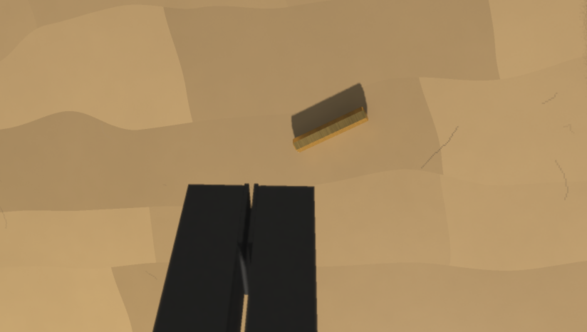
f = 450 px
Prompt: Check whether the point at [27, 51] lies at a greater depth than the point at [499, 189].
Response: yep

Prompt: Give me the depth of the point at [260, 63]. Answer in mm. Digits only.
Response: 256

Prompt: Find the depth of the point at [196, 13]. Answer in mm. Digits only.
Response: 261

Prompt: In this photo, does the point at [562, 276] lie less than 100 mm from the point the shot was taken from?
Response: nope

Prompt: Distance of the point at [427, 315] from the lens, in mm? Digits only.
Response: 257

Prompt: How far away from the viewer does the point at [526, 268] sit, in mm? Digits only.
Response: 239

